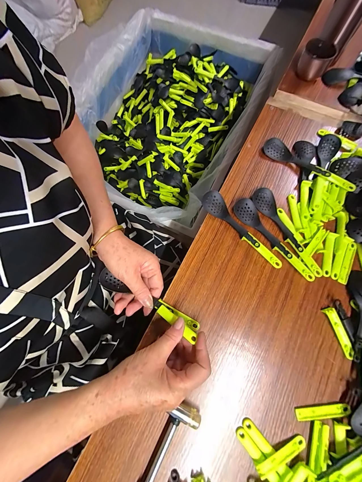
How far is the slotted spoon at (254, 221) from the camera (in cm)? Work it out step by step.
Opposite edges: (239, 199), (308, 281)
Real size parallel to the image plane ≈ 18.8 cm
Size in pixels = √((308 - 239)² + (281 - 199)²) = 107 px
Focal length ≈ 200 px
Distance from the camera = focal length × real size / size in pixels = 200 × 18.8 / 107 = 35.1 cm
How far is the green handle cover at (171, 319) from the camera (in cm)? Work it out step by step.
Opposite edges: (160, 303), (196, 337)
Real size parallel to the image plane ≈ 7.4 cm
Size in pixels = √((196 - 160)² + (337 - 303)²) = 50 px
Distance from the camera = focal length × real size / size in pixels = 200 × 7.4 / 50 = 29.6 cm
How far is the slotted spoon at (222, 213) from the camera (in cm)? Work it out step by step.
Opposite edges: (205, 194), (279, 268)
Real size parallel to the image plane ≈ 18.7 cm
Size in pixels = √((279 - 205)² + (268 - 194)²) = 105 px
Distance from the camera = focal length × real size / size in pixels = 200 × 18.7 / 105 = 35.6 cm
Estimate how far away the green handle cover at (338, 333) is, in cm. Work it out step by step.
Opposite edges: (326, 307), (353, 359)
Real size parallel to the image plane ≈ 9.1 cm
Size in pixels = √((353 - 326)² + (359 - 307)²) = 59 px
Distance from the camera = focal length × real size / size in pixels = 200 × 9.1 / 59 = 30.8 cm
